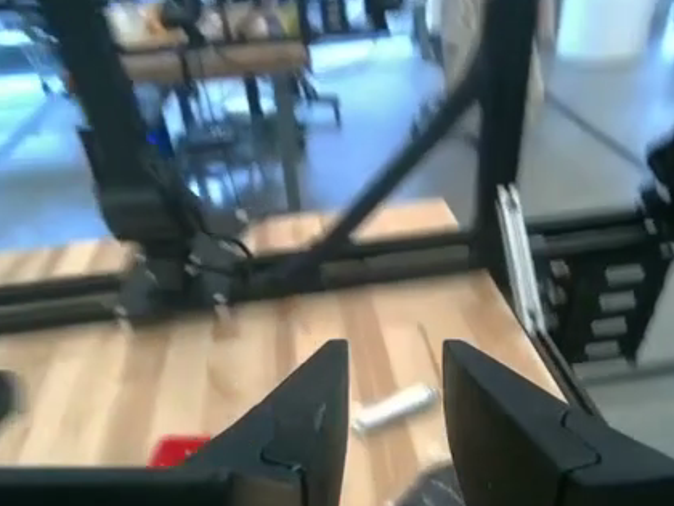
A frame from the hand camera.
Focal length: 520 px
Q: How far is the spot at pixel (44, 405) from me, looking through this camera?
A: 49 centimeters
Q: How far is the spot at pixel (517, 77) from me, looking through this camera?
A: 48 centimeters
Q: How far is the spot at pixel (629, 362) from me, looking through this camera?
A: 69 centimeters
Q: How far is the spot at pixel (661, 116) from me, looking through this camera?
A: 315 centimeters
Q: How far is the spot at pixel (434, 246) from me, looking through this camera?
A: 63 centimeters
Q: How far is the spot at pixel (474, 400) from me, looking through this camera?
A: 8 centimeters
